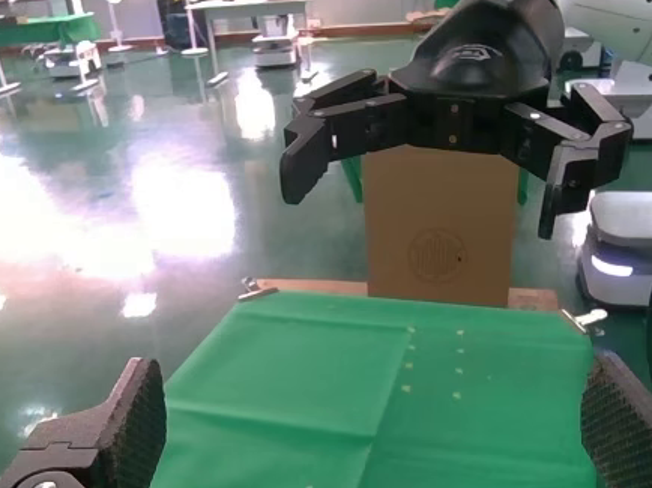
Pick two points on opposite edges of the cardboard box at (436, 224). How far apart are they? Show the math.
Real size ≈ 38.4 cm
Opposite edges: (365, 219), (514, 231)
Size in the image = √((514 - 365)² + (231 - 219)²) = 149 px
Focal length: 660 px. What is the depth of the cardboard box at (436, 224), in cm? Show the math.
Depth = focal length × real size / size in the image = 660 × 38.4 / 149 = 170.1 cm
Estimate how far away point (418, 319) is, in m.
1.033
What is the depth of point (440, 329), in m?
1.004
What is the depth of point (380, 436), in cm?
80.4
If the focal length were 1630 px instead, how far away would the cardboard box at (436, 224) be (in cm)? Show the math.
Depth = focal length × real size / size in the image = 1630 × 38.4 / 149 = 420.1 cm
